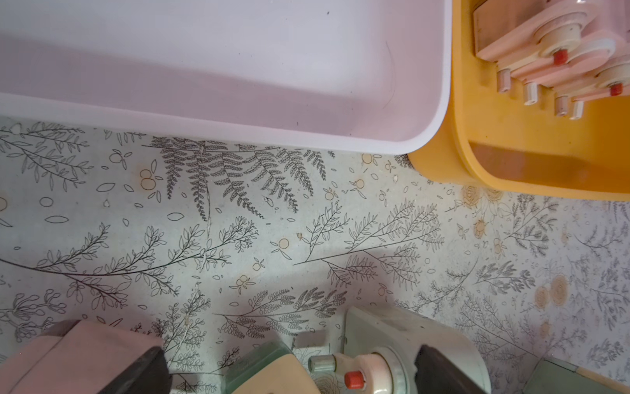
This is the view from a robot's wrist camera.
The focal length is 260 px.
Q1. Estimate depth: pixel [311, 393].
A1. That's 0.139 metres.

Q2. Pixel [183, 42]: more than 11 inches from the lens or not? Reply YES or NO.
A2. NO

